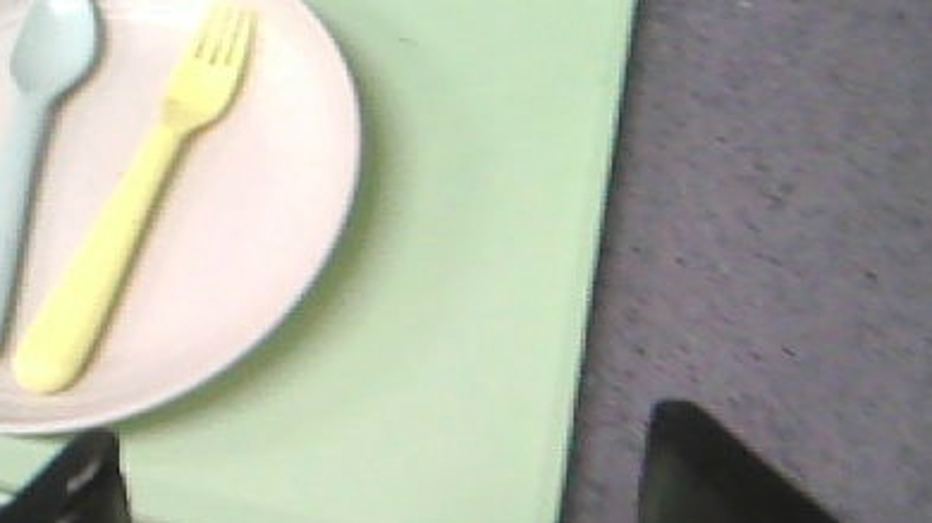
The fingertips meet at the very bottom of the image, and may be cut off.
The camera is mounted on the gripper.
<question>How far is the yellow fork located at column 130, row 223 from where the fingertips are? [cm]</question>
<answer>30.7 centimetres</answer>
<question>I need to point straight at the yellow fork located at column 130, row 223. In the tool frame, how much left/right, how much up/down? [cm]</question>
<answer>9.0 centimetres left and 8.6 centimetres down</answer>
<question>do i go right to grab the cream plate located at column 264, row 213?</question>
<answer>No</answer>
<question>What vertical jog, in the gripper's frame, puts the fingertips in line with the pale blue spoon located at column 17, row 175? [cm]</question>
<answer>7.7 centimetres down</answer>
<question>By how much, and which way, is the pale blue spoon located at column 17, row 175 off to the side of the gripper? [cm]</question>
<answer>13.4 centimetres left</answer>
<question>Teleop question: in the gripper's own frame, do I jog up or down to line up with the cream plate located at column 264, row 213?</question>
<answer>Down</answer>
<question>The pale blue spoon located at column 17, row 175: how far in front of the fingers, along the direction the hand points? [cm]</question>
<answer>30.4 centimetres</answer>
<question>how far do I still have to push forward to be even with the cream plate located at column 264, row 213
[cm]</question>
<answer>28.9 centimetres</answer>
